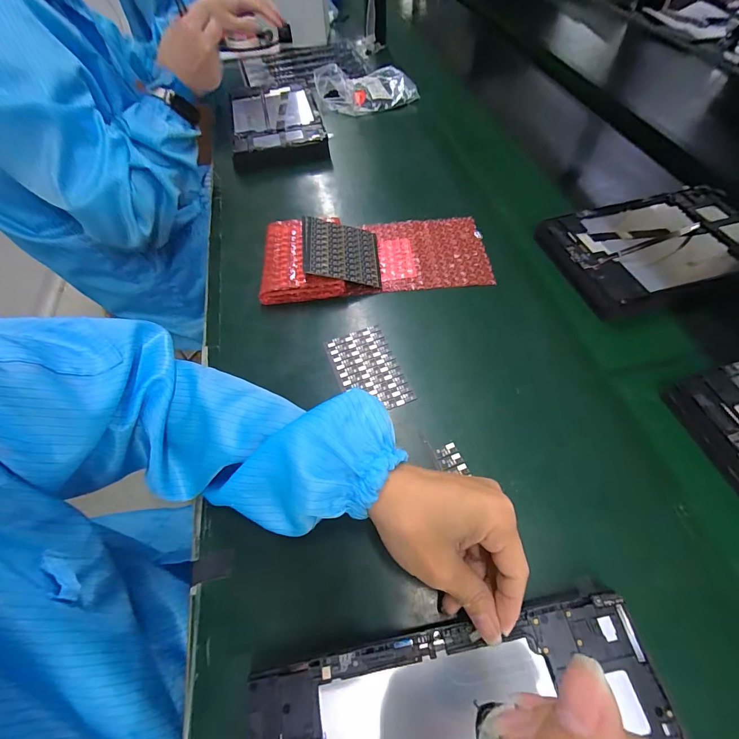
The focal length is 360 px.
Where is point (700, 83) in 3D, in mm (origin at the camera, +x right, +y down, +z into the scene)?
(773, -668, 831)

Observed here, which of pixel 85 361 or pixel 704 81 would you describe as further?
pixel 704 81

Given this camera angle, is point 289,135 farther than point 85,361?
Yes

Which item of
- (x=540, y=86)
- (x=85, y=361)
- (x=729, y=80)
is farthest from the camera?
(x=540, y=86)

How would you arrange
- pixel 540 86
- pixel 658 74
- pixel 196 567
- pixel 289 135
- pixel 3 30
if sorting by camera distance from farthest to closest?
pixel 540 86 > pixel 658 74 > pixel 289 135 > pixel 3 30 > pixel 196 567

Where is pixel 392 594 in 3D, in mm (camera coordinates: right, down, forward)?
(17, 168, 266)

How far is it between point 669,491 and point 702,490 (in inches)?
1.10

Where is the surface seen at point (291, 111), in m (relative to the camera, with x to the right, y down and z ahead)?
(-0.135, -0.446, 0.615)

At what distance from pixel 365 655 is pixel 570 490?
7.72 inches

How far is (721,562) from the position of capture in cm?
25.3

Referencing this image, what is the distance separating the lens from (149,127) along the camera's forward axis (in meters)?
0.480

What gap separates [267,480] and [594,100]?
1346 millimetres

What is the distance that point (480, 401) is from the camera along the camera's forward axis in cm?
33.7

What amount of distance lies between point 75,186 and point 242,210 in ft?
0.676

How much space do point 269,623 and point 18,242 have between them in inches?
27.35

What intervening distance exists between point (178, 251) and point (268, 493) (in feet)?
1.953

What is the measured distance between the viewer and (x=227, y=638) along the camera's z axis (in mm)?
254

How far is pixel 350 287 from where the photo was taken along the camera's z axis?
407 millimetres

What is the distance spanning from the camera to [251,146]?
560 millimetres

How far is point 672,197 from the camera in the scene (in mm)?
458

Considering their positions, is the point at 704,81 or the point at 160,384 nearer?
the point at 160,384

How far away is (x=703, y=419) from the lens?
0.988 feet

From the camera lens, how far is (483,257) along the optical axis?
432 millimetres
